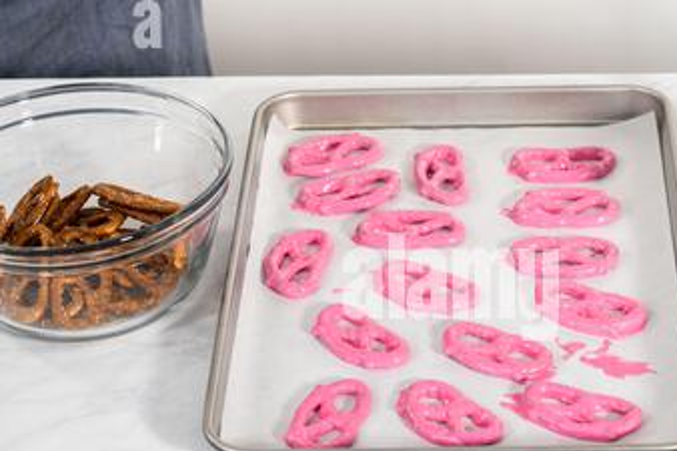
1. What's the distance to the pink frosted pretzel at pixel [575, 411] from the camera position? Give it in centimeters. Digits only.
132.7
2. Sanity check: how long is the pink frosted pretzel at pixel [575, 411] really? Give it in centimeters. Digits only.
8.7
